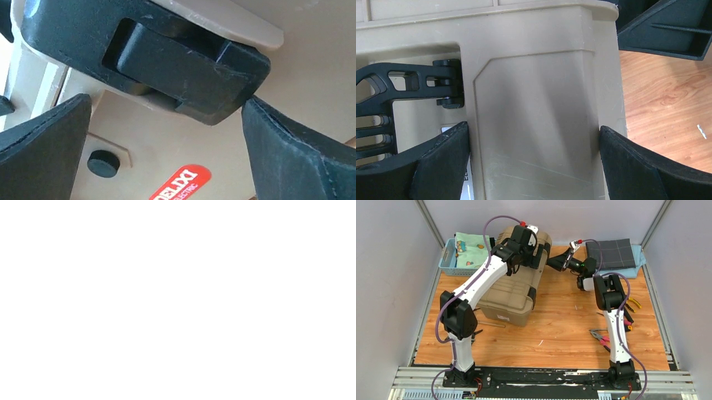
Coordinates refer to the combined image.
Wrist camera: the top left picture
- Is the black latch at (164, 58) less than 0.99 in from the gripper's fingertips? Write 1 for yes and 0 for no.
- 0
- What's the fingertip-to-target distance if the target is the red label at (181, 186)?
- 116 mm.
